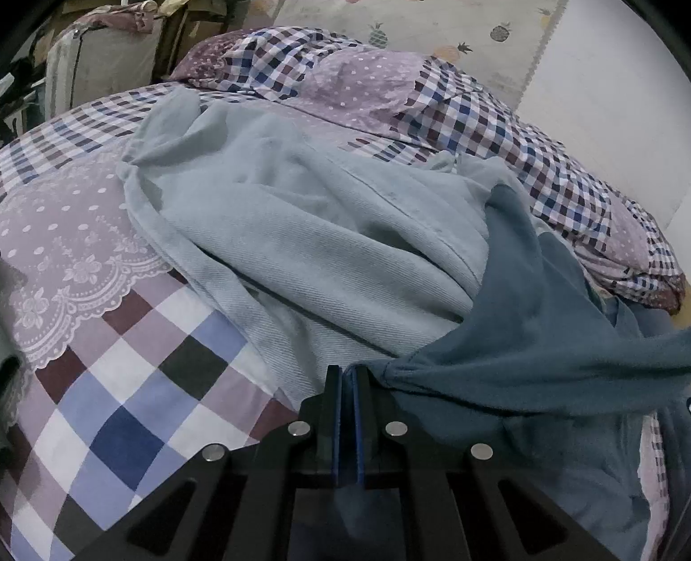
(1) Estimate the camera's range to the crumpled pale blue garment at pixel 303,243. Report lengths in cm. Answer in a sentence.
Solution: The distance from the camera to the crumpled pale blue garment at pixel 303,243 comes out to 14 cm.
(2) how much deeper in the frame is the dark teal garment at pixel 540,351 than the checked bedspread at pixel 138,396
Report lengths in cm. Answer in a sentence.
Solution: The depth gap between the checked bedspread at pixel 138,396 and the farther dark teal garment at pixel 540,351 is 3 cm.
(3) Where along the depth axis is the point at 230,285, counting from the camera? Report lengths in cm. Answer in a sentence.
Solution: The distance between the lens and the point at 230,285 is 12 cm.
(4) Camera distance of the point at 231,162? Report lengths in cm. Answer in a sentence.
Solution: The camera is separated from the point at 231,162 by 20 cm.
